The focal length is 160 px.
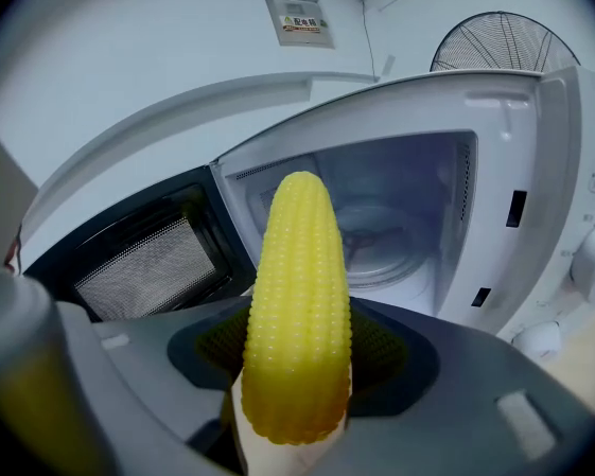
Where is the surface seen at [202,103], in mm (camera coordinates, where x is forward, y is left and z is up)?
(689, 587, 794)

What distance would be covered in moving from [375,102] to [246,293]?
340 mm

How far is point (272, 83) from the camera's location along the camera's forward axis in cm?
75.5

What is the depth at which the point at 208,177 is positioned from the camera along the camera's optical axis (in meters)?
0.22

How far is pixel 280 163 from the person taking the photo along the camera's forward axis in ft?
1.01

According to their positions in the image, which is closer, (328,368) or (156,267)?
(328,368)

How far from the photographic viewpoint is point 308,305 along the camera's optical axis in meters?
0.07

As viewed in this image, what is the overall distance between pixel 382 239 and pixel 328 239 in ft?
0.73

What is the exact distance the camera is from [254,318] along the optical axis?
73 millimetres

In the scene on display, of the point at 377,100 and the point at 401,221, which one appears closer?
the point at 377,100

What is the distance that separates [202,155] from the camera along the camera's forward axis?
2.686 ft

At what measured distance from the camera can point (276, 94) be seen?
2.696 ft

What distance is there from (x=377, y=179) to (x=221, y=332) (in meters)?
0.40

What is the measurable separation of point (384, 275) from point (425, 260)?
0.225ft

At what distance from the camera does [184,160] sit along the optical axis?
0.79 meters

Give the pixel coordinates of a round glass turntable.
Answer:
(371, 235)

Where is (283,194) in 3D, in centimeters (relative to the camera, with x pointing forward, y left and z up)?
(10.1, 0.9, 2.8)

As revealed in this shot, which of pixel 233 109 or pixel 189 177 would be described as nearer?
pixel 189 177
